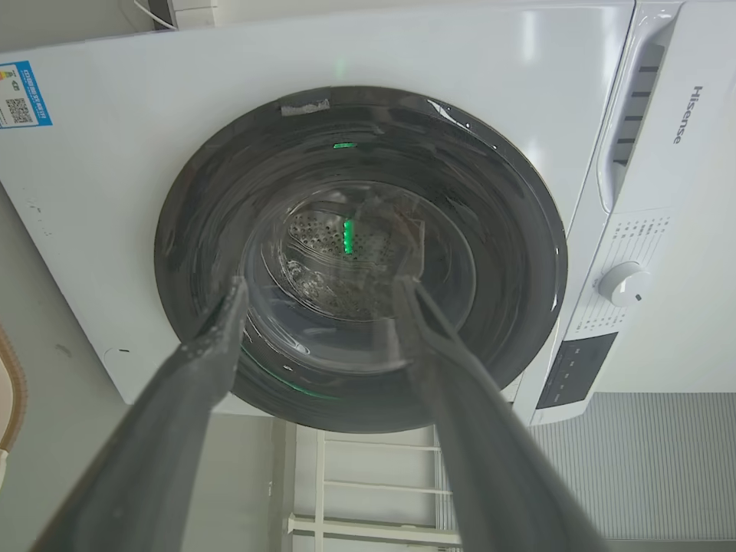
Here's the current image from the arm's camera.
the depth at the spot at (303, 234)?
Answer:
Depth: 50.1 cm.
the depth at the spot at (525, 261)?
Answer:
Depth: 45.6 cm.
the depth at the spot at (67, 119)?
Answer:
Depth: 39.0 cm.
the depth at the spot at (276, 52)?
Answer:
Depth: 34.8 cm.
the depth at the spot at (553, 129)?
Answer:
Depth: 39.4 cm.
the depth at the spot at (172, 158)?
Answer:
Depth: 41.1 cm.
